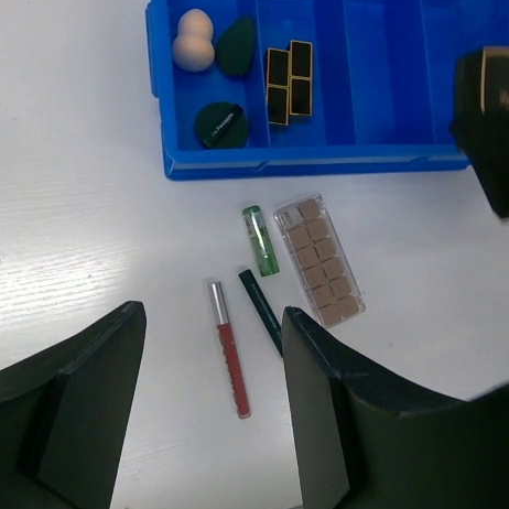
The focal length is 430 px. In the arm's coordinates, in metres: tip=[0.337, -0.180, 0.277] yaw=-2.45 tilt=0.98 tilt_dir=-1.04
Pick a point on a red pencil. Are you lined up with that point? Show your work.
Red pencil: pixel (226, 337)
Going straight down, the gripper lands at: (157, 304)
Gap right in the image ~ 0.063 m
Gap up in the image ~ -0.030 m
Image right, in the arm's axes = (cos(yaw), sin(yaw)) = (cos(-2.45), sin(-2.45)) = (-0.770, -0.638)
Image up, in the arm's axes = (-sin(yaw), cos(yaw)) = (0.638, -0.770)
Move = gap right * image right + gap up * image up = 0.063 * (-0.770, -0.638) + (-0.030) * (0.638, -0.770) = (-0.068, -0.017) m
Target = tip + move = (0.337, -0.180) + (-0.068, -0.017) = (0.269, -0.197) m
Length of the move = sqrt((-0.068)**2 + (-0.017)**2) = 0.070 m
Lined up (within 0.02 m)? 0.070 >= 0.02, so no
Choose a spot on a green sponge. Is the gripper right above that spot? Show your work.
Green sponge: pixel (236, 43)
Going straight down, the gripper lands at: (157, 304)
Gap right in the image ~ 0.063 m
Gap up in the image ~ 0.241 m
Image right, in the arm's axes = (cos(yaw), sin(yaw)) = (cos(-2.45), sin(-2.45)) = (-0.770, -0.638)
Image up, in the arm's axes = (-sin(yaw), cos(yaw)) = (0.638, -0.770)
Move = gap right * image right + gap up * image up = 0.063 * (-0.770, -0.638) + 0.241 * (0.638, -0.770) = (0.105, -0.226) m
Target = tip + move = (0.337, -0.180) + (0.105, -0.226) = (0.442, -0.406) m
Length of the move = sqrt(0.105**2 + (-0.226)**2) = 0.249 m
Lined up (within 0.02 m)? 0.249 >= 0.02, so no
